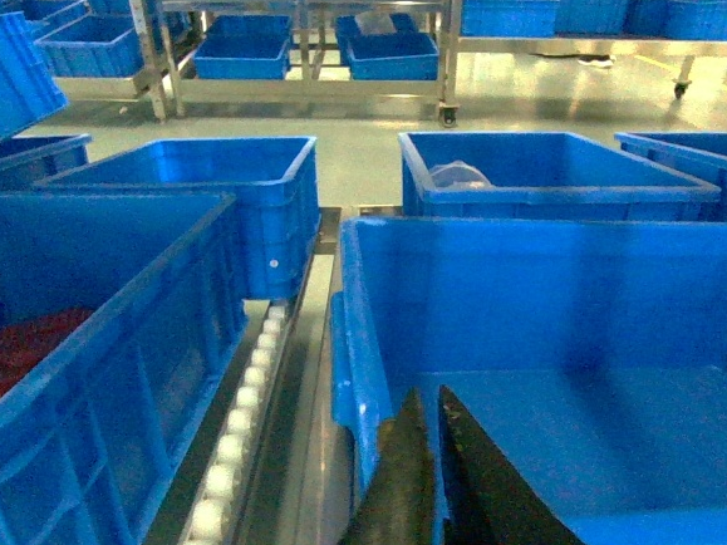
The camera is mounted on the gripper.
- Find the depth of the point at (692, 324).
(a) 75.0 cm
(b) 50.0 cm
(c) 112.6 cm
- (b) 50.0 cm
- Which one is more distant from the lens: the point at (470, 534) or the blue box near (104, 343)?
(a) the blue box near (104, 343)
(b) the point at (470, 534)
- (a) the blue box near (104, 343)
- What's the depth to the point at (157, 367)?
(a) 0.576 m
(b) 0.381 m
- (b) 0.381 m
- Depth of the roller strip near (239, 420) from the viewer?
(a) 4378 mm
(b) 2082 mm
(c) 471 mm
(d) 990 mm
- (c) 471 mm
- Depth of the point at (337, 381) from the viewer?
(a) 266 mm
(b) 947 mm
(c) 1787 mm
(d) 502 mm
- (a) 266 mm
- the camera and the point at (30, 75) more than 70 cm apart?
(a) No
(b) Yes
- (b) Yes
